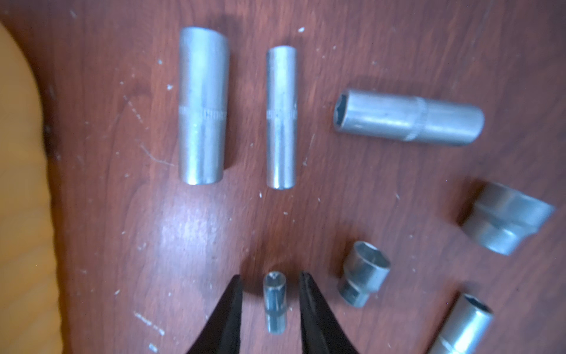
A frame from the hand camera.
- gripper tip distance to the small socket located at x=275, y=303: 0.6 cm.
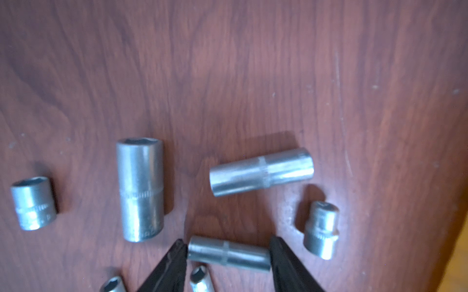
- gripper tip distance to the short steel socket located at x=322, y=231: 4.9 cm.
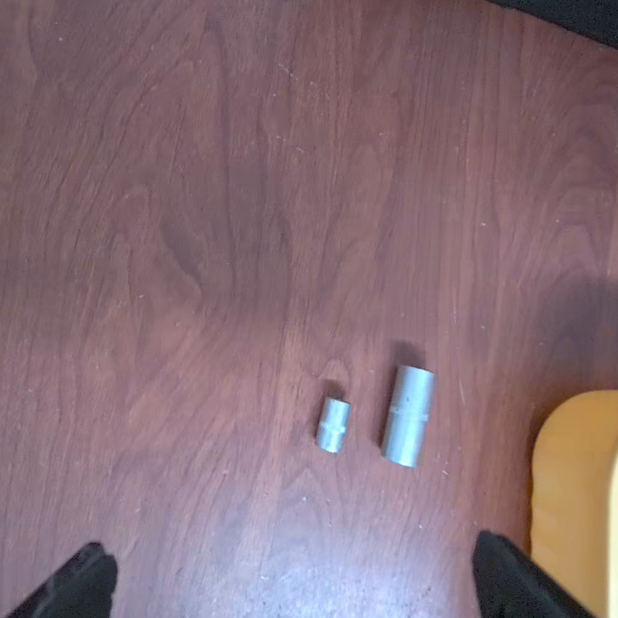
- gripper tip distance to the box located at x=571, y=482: 15.8 cm.
